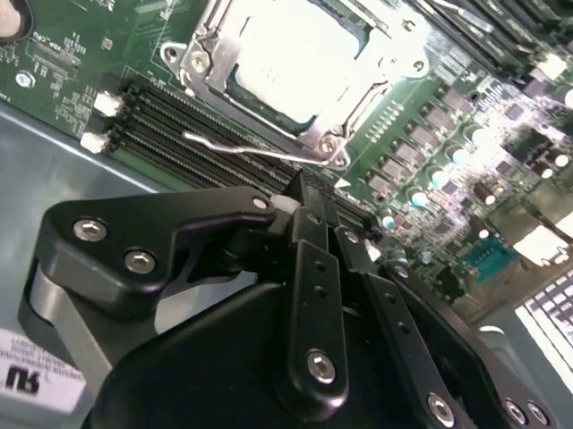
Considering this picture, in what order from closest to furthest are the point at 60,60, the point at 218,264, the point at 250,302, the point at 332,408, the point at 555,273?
the point at 332,408 → the point at 250,302 → the point at 218,264 → the point at 60,60 → the point at 555,273

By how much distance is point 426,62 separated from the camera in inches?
6.15

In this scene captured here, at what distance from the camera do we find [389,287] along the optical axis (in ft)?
0.333

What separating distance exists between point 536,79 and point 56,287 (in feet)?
0.590

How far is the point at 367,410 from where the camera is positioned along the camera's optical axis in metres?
0.067

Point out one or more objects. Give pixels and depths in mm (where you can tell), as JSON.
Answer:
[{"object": "thin wire lever", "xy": [241, 148]}, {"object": "cpu", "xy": [292, 46], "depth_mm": 147}]

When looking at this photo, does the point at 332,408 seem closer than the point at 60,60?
Yes

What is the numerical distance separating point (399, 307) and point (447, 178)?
0.109 meters

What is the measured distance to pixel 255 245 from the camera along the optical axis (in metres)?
0.112

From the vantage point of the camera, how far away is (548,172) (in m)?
0.173

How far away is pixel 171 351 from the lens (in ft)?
0.204

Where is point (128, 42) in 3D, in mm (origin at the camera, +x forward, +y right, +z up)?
(154, -69, 74)

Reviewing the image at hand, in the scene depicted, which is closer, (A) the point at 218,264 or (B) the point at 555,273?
(A) the point at 218,264

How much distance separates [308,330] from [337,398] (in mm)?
14

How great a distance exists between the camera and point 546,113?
169 mm

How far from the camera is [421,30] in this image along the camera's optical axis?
15.0 cm

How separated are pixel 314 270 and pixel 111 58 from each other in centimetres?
13.7

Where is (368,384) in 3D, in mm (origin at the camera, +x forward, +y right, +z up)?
(73, 17, -36)
